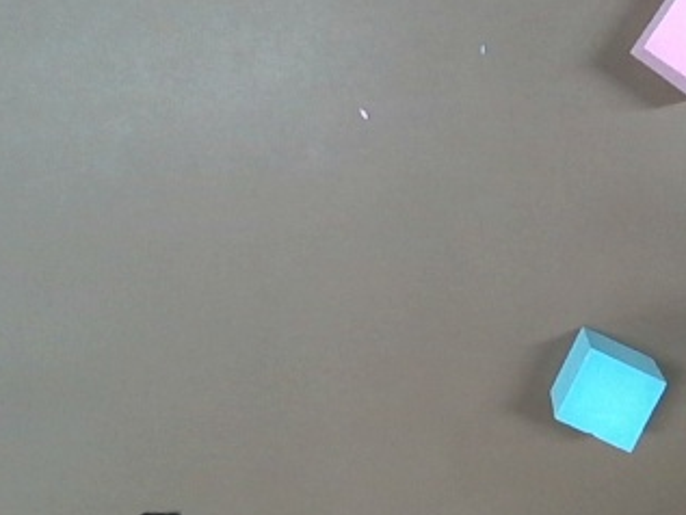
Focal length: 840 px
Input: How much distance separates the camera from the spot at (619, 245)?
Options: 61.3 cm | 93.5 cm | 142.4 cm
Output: 61.3 cm
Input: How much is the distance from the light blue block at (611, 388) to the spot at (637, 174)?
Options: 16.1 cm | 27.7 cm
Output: 16.1 cm
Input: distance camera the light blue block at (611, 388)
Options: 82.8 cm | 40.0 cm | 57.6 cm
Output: 57.6 cm
